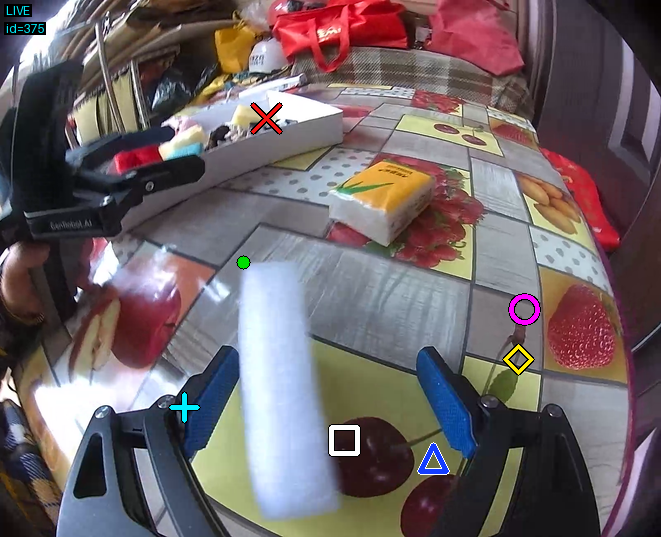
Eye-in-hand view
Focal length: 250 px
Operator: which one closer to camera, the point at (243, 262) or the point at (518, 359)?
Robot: The point at (518, 359).
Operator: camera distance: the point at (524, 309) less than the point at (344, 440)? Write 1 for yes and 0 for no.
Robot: 0
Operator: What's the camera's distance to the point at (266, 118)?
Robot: 26.6 centimeters.
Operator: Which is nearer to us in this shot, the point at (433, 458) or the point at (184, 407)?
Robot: The point at (184, 407).
